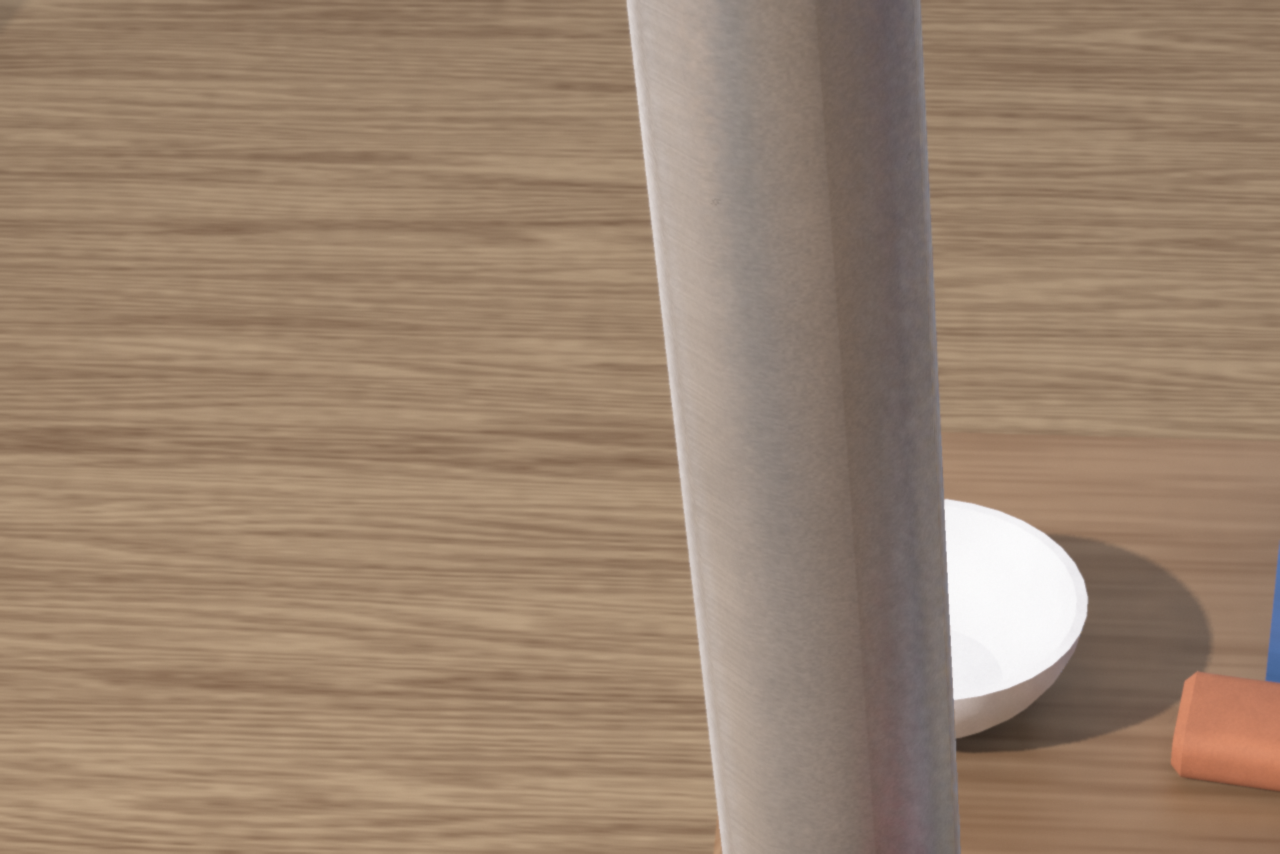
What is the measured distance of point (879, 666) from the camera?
578mm

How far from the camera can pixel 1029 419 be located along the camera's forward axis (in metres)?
2.249

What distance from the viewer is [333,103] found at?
2.635m

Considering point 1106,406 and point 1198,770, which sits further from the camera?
point 1106,406

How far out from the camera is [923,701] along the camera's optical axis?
591mm

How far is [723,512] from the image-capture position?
0.561 m

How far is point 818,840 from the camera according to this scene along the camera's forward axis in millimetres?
602

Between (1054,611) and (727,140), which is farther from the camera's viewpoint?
(1054,611)

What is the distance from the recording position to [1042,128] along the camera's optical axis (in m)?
2.573

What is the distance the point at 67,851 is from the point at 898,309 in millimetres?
1453

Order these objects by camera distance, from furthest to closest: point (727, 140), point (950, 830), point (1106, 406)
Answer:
point (1106, 406)
point (950, 830)
point (727, 140)

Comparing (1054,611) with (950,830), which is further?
(1054,611)

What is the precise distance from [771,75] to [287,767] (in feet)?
4.960

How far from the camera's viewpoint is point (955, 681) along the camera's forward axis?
0.931 meters

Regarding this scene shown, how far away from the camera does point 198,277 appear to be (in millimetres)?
2426

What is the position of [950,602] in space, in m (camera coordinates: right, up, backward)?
(0.088, -0.050, -0.953)

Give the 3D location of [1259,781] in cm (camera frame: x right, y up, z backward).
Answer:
(16.5, -9.4, -89.0)

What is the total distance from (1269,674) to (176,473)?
1392mm

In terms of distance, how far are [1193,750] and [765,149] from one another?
0.424 metres

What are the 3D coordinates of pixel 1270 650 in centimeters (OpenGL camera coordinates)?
(17.2, -6.1, -91.3)

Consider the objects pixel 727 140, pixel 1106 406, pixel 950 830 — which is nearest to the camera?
pixel 727 140

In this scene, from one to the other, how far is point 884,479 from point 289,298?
6.140 feet

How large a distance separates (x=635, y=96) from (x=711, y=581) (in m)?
2.075
